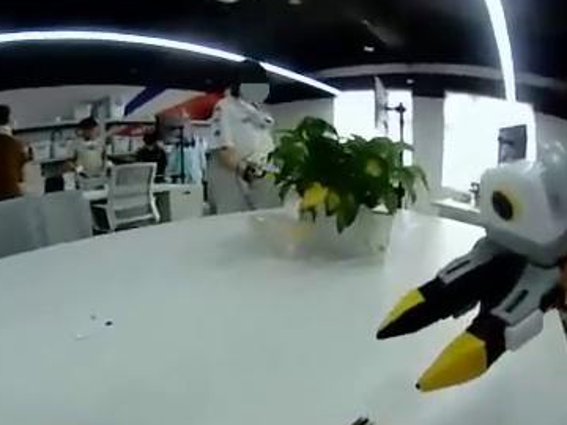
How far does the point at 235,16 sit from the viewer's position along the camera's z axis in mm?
3897

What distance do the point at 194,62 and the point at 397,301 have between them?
5.940 meters

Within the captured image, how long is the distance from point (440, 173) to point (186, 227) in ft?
16.828

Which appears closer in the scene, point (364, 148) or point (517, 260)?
point (517, 260)

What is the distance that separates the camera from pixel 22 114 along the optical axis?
402.4 centimetres

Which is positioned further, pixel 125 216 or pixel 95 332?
pixel 125 216

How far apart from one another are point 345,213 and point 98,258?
1.887 feet

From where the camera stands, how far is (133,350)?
1.089 feet

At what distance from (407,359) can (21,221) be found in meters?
1.215

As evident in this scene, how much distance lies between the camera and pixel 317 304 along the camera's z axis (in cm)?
49.7

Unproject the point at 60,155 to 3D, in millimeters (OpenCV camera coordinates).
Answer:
(-3412, -1113, 4366)

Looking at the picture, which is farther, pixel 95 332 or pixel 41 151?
pixel 41 151

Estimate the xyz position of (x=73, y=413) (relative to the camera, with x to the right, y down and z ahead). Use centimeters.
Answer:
(-18.7, 17.1, 21.1)

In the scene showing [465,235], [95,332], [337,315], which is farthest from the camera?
[465,235]

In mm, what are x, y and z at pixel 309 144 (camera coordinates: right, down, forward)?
(62, -162, 768)

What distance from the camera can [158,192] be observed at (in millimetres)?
3439

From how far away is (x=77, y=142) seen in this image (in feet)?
13.687

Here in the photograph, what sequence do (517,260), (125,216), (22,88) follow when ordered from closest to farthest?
(517,260) → (125,216) → (22,88)

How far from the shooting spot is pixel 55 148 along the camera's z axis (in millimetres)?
4342

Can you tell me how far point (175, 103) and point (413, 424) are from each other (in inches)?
263.49

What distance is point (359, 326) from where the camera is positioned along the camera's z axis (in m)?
0.428

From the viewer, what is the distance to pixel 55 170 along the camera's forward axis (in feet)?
14.068

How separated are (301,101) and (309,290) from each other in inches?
264.64
